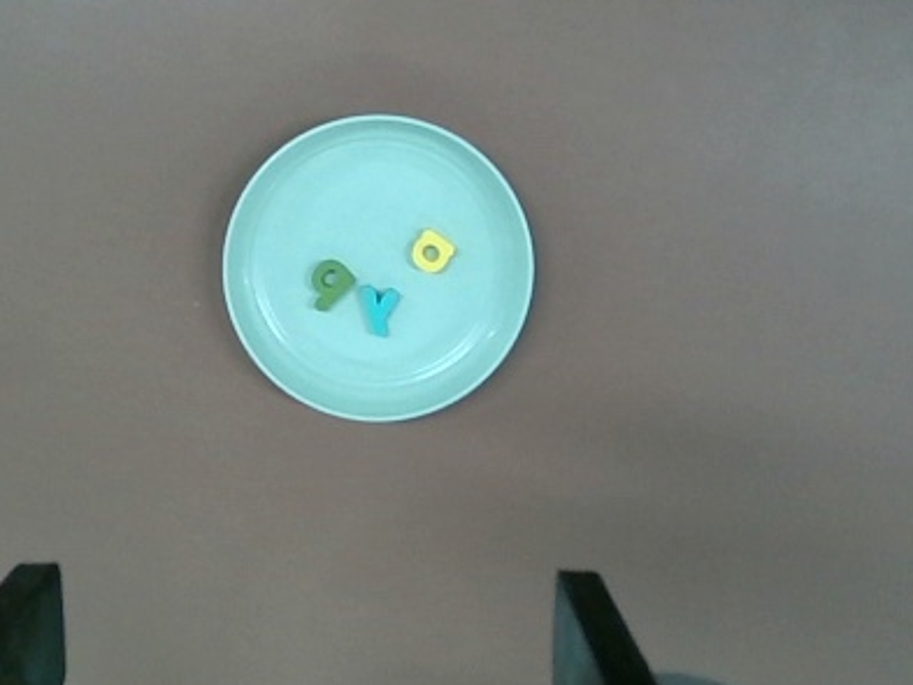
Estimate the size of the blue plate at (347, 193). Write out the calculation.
Actual span ≈ 19.9 cm
Opposite edges: (224, 269), (533, 269)
Span in the image = 533 - 224 = 309 px
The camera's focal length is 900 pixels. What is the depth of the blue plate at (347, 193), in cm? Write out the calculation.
Depth = focal length · actual span / span in the image = 900 · 19.9 / 309 = 58.0 cm
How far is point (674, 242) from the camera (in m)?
0.593
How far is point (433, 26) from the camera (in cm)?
57.4
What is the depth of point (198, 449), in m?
0.620
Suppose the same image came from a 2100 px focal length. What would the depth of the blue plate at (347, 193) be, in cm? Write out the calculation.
Depth = focal length · actual span / span in the image = 2100 · 19.9 / 309 = 135.2 cm
